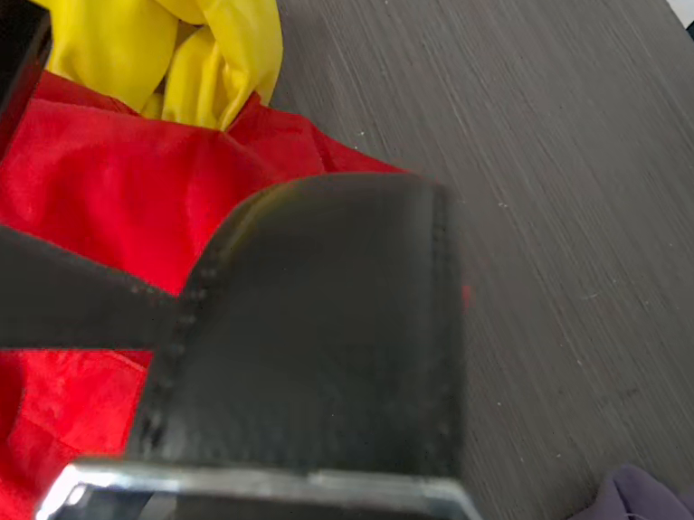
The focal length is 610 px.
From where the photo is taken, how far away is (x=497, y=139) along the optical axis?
1.592 feet

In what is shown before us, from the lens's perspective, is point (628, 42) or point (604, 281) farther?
point (628, 42)

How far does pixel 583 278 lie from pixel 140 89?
12.71 inches

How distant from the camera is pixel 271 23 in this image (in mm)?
403

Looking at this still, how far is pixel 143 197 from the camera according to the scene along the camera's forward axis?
0.899 feet

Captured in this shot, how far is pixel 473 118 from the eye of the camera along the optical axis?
489mm

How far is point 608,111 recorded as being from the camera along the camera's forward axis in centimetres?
51.3

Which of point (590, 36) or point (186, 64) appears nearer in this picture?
point (186, 64)

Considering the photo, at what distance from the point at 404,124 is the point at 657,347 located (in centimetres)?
22.5

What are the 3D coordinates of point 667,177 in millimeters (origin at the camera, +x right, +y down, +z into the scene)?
(235, -58, 498)

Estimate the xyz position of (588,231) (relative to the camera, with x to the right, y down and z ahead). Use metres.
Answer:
(0.169, -0.020, 0.468)

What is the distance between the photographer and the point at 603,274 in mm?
457

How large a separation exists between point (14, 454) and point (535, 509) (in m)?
0.299

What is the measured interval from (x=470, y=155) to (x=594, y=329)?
143mm

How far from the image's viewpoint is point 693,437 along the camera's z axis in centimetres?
42.4

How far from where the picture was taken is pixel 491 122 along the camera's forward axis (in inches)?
19.34

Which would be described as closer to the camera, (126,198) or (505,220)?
(126,198)

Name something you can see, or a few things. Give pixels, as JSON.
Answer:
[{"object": "strap", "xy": [320, 326]}]
